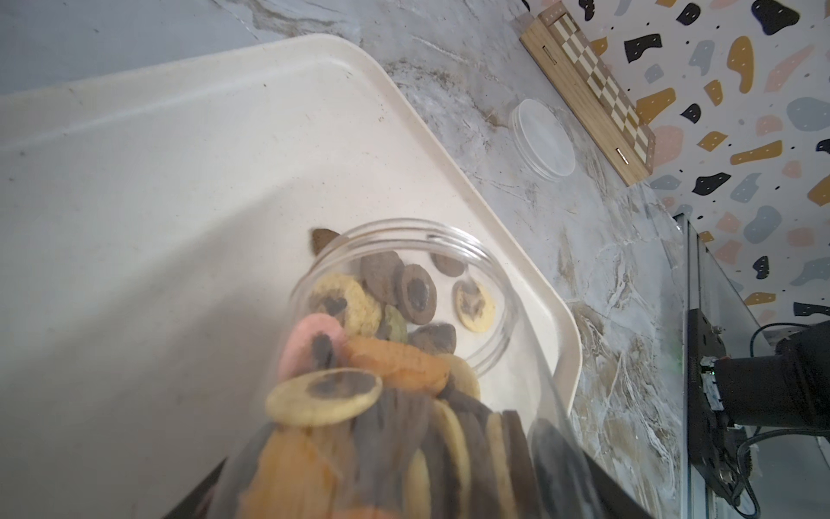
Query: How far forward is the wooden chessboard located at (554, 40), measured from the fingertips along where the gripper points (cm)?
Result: Approximately 36.8 cm.
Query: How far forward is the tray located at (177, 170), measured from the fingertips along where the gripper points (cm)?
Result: Approximately 6.4 cm.
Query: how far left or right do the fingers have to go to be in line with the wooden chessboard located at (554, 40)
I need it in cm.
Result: 17.5 cm right.
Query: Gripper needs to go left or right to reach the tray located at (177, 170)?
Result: Left.
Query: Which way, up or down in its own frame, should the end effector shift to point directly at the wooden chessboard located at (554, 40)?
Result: Up.
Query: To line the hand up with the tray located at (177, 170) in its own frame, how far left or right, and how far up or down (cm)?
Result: 9.7 cm left / 6.8 cm up.
